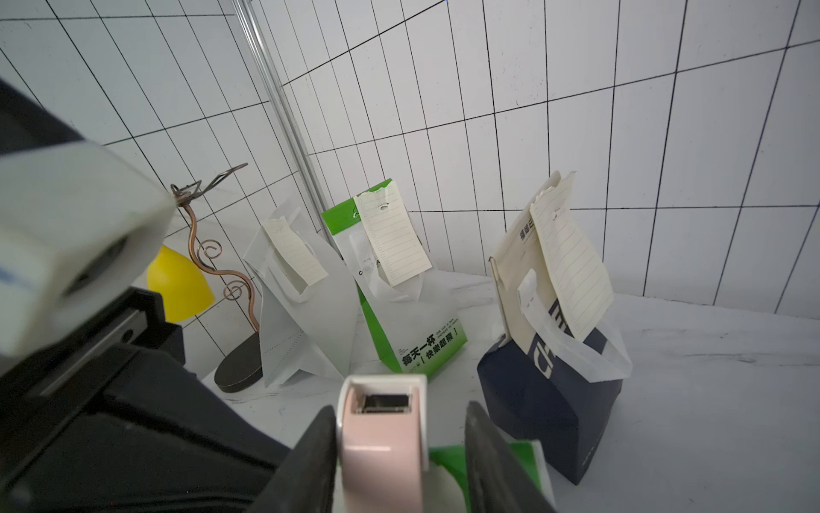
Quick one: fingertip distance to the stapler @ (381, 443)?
The stapler @ (381, 443) sits 0.012 metres from the gripper's fingertips.
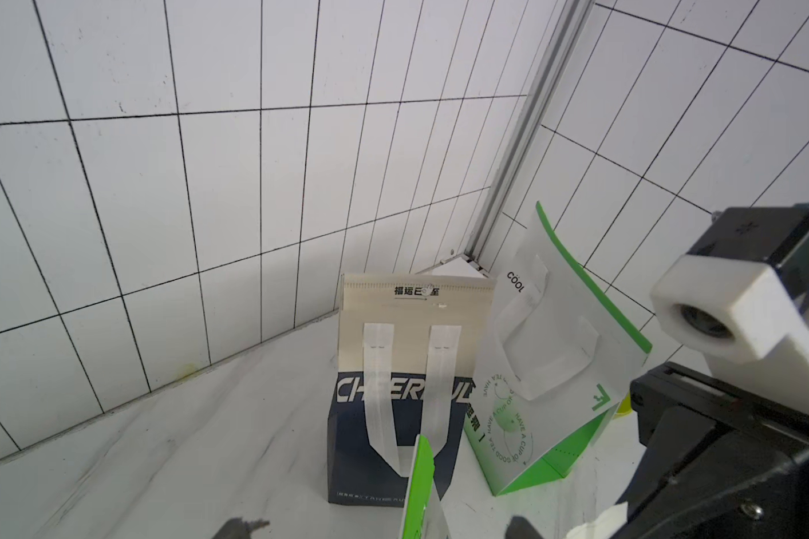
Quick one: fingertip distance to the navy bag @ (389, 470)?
The navy bag @ (389, 470) sits 0.289 metres from the gripper's fingertips.
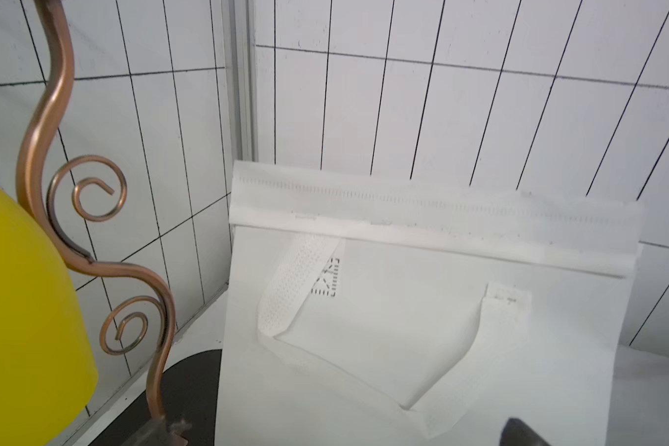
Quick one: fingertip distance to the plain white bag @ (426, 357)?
The plain white bag @ (426, 357) sits 0.112 metres from the gripper's fingertips.
